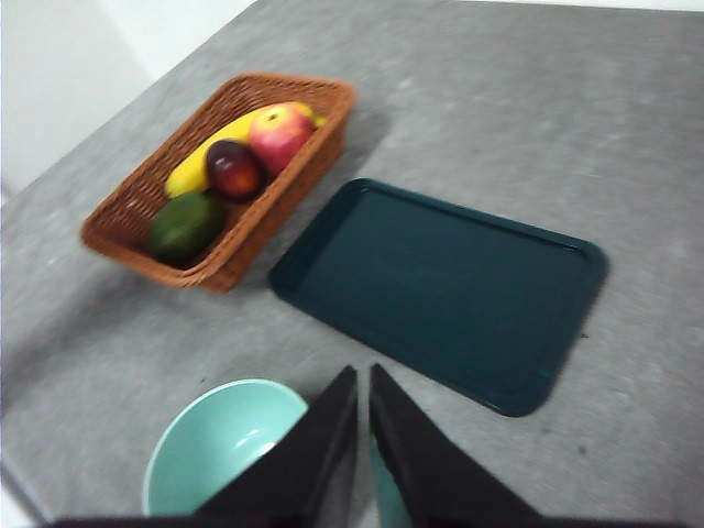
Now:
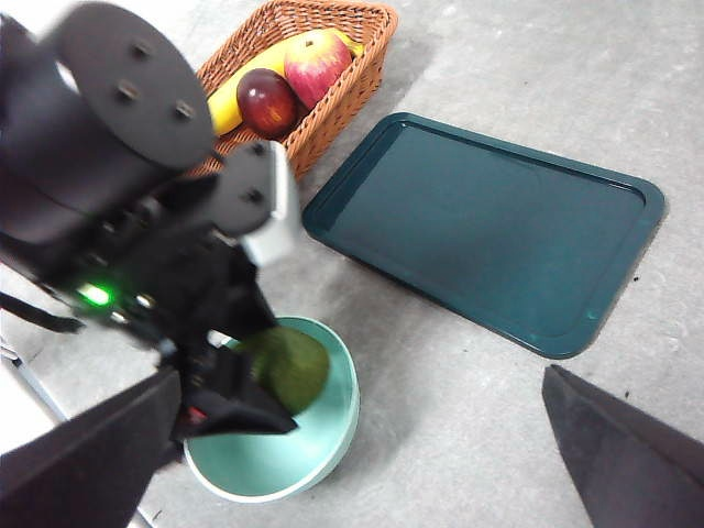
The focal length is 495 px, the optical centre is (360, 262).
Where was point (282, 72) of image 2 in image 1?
[247, 142]
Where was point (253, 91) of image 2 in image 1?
[220, 161]
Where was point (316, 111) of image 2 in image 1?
[280, 179]
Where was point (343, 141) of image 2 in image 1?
[308, 205]
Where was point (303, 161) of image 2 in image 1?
[268, 225]
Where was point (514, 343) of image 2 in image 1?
[473, 401]
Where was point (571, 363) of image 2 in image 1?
[528, 420]
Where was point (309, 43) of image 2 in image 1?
[274, 115]
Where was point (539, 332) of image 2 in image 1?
[497, 390]
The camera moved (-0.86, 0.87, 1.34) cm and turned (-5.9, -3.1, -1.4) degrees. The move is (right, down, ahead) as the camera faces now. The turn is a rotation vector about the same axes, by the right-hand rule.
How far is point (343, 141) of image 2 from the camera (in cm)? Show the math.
In image 1: (308, 205)
Lens distortion: small
Corrected for the turn = (308, 205) rotated by (5.9, 3.1, 1.4) degrees = (336, 152)
Shift in y = 152 − 141 = 11 px
Pixels from centre = 152 − 262 = -110 px
Depth = (focal length × move down − pixels from centre × move ahead) / shift = (495 × 0.87 − (-110) × 1.34) / 11 = (430.65 − (-147.4)) / 11 = 578.05 / 11 = 52.5 cm
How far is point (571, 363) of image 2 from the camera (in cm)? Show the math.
In image 1: (528, 420)
Lens distortion: small
Corrected for the turn = (528, 420) rotated by (5.9, 3.1, 1.4) degrees = (550, 372)
Shift in x = 550 − 571 = -21 px
Pixels from centre = 550 − 360 = 190 px
Depth = (focal length × move right − pixels from centre × move ahead) / shift = (495 × (-0.86) − 190 × 1.34) / (-21) = (-425.7 − 254.6) / (-21) = -680.3 / (-21) = 32.4 cm
